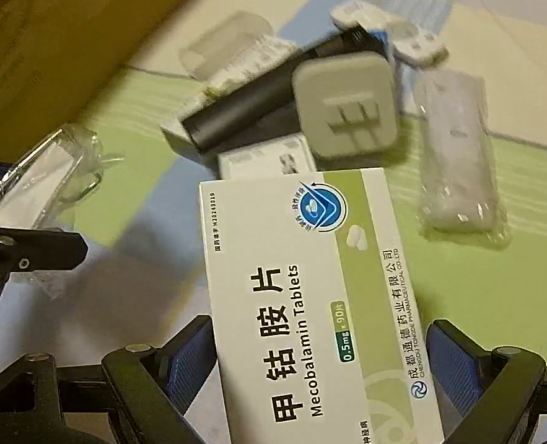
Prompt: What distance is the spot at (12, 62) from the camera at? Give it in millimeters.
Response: 314

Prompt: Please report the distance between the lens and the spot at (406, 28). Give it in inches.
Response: 14.3

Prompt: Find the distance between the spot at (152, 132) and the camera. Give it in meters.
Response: 0.367

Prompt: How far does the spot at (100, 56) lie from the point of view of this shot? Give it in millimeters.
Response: 406

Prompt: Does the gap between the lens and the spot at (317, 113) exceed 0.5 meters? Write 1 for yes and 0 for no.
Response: 0

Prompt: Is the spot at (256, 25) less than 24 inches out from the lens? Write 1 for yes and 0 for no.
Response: 1

